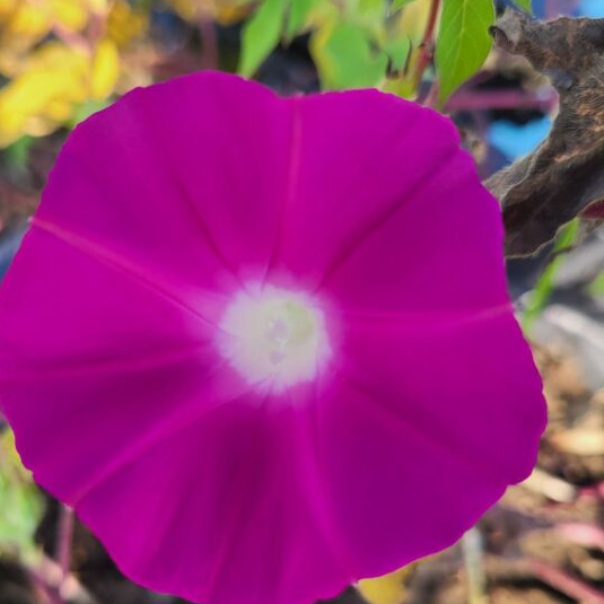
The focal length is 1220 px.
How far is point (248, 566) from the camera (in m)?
0.173
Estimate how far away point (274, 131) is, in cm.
16.5
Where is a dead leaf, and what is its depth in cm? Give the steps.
Location: (570, 132)
Edges: (534, 252), (566, 17)
Span in pixels = sqrt((566 - 534)^2 + (252 - 17)^2) = 237 px
True span ≈ 3.4 cm
Depth = focal length * true span / span in pixels = 1220 * 3.4 / 237 = 17.5 cm
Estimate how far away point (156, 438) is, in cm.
17.4
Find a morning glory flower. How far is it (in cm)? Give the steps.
Location: (265, 339)
Edges: (62, 149), (464, 528)
Span in pixels = sqrt((464 - 62)^2 + (528 - 149)^2) = 552 px
True span ≈ 7.8 cm
Depth = focal length * true span / span in pixels = 1220 * 7.8 / 552 = 17.2 cm
